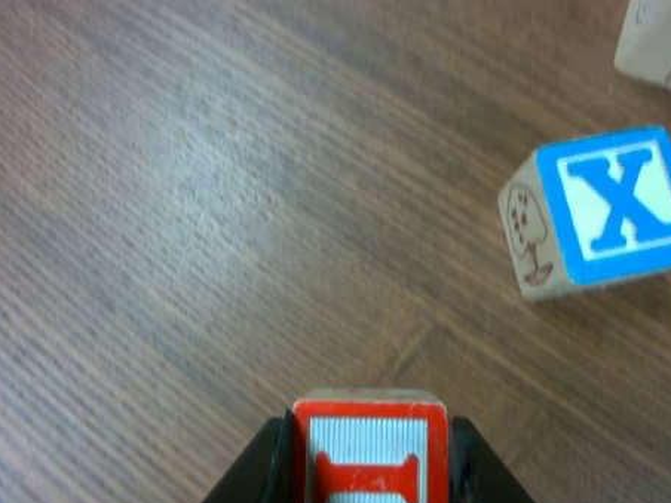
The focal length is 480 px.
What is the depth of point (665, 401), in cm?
12.1
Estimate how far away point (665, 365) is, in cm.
12.2
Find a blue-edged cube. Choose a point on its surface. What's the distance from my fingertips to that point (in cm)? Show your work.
Where the fingertips would meet: at (371, 442), depth ≈ 9.5 cm
Blue-edged cube: at (596, 205), depth ≈ 9.8 cm
Forward = object depth - fingertip depth = 9.8 - 9.5 = 0.3 cm
Right of the fingertips ≈ 4.6 cm
Down from the fingertips ≈ -4.7 cm
Straight-line distance = √(forward² + right² + down²) = √(0.3² + 4.6² + (-4.7)²) = 6.6 cm
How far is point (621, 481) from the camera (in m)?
0.117
